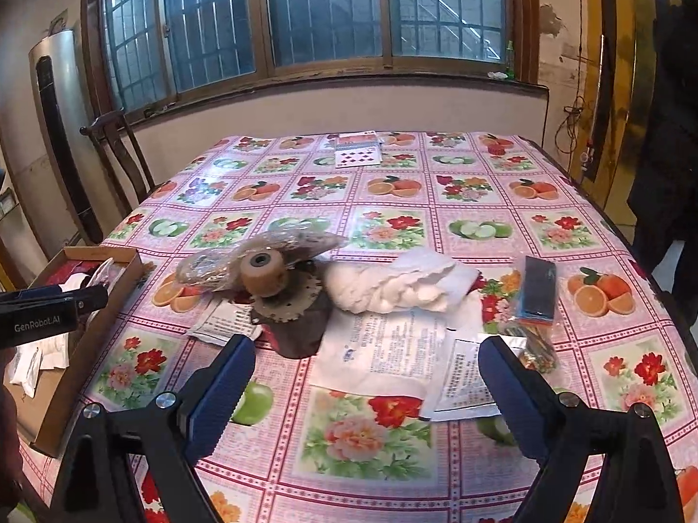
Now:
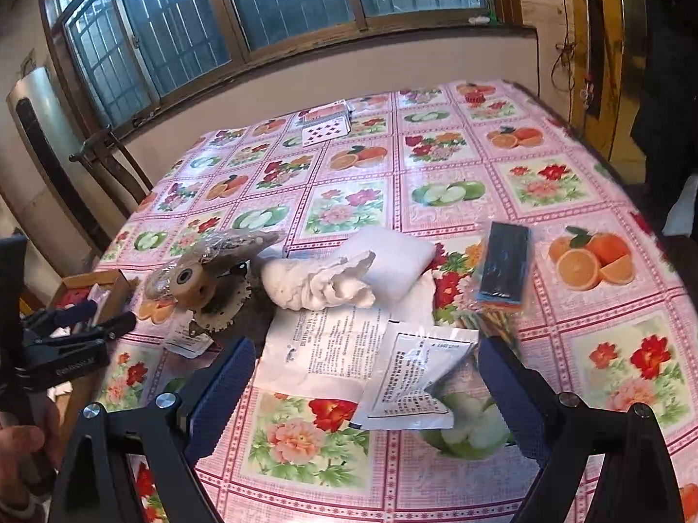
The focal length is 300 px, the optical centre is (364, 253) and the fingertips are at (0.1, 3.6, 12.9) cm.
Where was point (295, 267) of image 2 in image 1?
[367, 271]
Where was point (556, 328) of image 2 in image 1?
[577, 344]
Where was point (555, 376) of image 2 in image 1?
[580, 380]
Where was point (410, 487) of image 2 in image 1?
[472, 474]
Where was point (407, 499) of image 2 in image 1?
[470, 486]
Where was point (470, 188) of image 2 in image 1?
[499, 228]
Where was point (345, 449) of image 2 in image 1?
[409, 443]
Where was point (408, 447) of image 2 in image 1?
[468, 439]
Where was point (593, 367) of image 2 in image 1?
[607, 374]
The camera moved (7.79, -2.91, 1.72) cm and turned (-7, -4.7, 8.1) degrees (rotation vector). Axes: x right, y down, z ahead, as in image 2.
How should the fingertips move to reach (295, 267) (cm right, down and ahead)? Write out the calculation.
Same point in image 1: (367, 271)
Lens distortion: small
Without the rotation = (367, 271) rotated by (7, 4.7, -8.1) degrees = (392, 232)
Shift in x = 392 - 295 = 97 px
Pixels from centre = 392 - 364 = 28 px
Depth = (focal length * move right - pixels from centre * move ahead) / shift = (300 * 7.79 - 28 * 1.72) / 97 = (2337 - 48.16) / 97 = 2288.84 / 97 = 23.6 cm
Right of the camera = (x - centre x) * depth / focal length = (295 - 364) * 23.6 / 300 = -5.4 cm
Down from the camera = (y - centre y) * depth / focal length = (267 - 253) * 23.6 / 300 = 1.1 cm
From the fingertips = (right, down, depth) - fingertips = (-5.4, 1.1, 23.6) - (0.1, 3.6, 12.9) = (-5.5, -2.5, 10.7) cm
Would the fingertips close on that exact spot? no
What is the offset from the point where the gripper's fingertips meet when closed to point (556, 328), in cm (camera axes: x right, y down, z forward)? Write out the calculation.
Same point in image 1: (577, 344)
Lens distortion: too large to triangulate
Depth ≈ 19.2 cm
Right of the camera ≈ 14.9 cm
Down from the camera ≈ 5.9 cm
From the fingertips = (right, down, depth) - fingertips = (14.9, 5.9, 19.2) - (0.1, 3.6, 12.9) = (14.8, 2.3, 6.3) cm
Would the fingertips close on that exact spot? no
